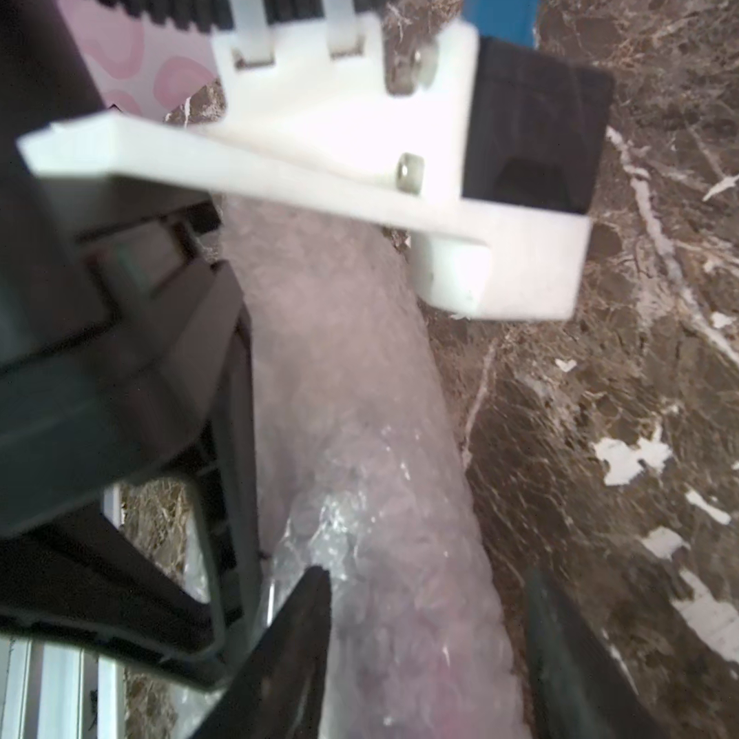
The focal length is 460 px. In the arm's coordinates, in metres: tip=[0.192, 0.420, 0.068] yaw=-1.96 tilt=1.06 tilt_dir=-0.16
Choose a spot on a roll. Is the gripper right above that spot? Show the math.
Roll: pixel (375, 486)
Going straight down, the gripper lands at: (437, 593)
Offset right in the picture ≈ -0.014 m
Offset up in the picture ≈ 0.022 m
Picture right, in the arm's axes = (cos(yaw), sin(yaw)) = (cos(-1.96), sin(-1.96)) = (-0.379, -0.925)
Picture up, in the arm's axes = (-sin(yaw), cos(yaw)) = (0.925, -0.379)
Move = offset right × picture right + offset up × picture up = -0.014 × (-0.379, -0.925) + 0.022 × (0.925, -0.379) = (0.026, 0.005) m
Target = tip + move = (0.192, 0.420) + (0.026, 0.005) = (0.218, 0.425) m
Distance to move = √(0.026² + 0.005²) = 0.026 m
Lined up (within 0.02 m)? 0.026 ≥ 0.02, so no
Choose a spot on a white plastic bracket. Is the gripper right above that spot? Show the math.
White plastic bracket: pixel (339, 148)
Going straight down, the gripper lands at: (437, 593)
Offset right in the picture ≈ 0.005 m (measured in the arm's xy plane; from this camera angle, the point appears left of the landing spot)
Offset up in the picture ≈ 0.062 m
Picture right, in the arm's axes = (cos(yaw), sin(yaw)) = (cos(-1.96), sin(-1.96)) = (-0.379, -0.925)
Picture up, in the arm's axes = (-sin(yaw), cos(yaw)) = (0.925, -0.379)
Move = offset right × picture right + offset up × picture up = 0.005 × (-0.379, -0.925) + 0.062 × (0.925, -0.379) = (0.055, -0.028) m
Target = tip + move = (0.192, 0.420) + (0.055, -0.028) = (0.247, 0.392) m
Distance to move = √(0.055² + (-0.028)²) = 0.062 m
Lined up (within 0.02 m)? 0.062 ≥ 0.02, so no
